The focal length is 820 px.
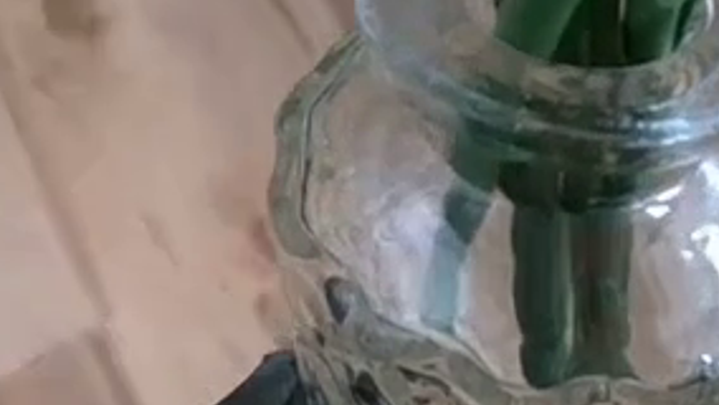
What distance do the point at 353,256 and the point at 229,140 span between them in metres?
0.157

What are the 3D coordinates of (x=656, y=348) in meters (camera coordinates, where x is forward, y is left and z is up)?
(0.074, -0.028, -0.014)

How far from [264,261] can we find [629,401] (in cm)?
14.7

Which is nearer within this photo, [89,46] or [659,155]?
[659,155]

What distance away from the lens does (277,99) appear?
233mm

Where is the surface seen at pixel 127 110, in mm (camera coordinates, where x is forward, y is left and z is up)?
(242, 64, 26)

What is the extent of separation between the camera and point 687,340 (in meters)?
0.075

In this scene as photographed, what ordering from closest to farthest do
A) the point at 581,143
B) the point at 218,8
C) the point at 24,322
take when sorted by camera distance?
1. the point at 581,143
2. the point at 24,322
3. the point at 218,8

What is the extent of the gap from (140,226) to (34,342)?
3.9 centimetres

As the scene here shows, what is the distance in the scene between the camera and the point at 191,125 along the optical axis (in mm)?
235

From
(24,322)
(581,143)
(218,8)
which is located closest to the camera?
(581,143)

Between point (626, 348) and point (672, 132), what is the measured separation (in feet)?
0.066

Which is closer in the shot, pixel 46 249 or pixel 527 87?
pixel 527 87

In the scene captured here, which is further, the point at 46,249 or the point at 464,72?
the point at 46,249

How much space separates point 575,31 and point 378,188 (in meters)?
0.023

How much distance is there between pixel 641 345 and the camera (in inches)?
2.91

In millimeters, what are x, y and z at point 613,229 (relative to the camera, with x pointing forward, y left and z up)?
(74, -24, -2)

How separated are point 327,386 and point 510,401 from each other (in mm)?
22

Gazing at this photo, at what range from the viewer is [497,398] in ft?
0.246

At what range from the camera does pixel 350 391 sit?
0.277ft

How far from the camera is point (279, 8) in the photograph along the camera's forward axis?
0.810ft

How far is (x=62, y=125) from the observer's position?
244 millimetres

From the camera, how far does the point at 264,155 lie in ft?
0.743
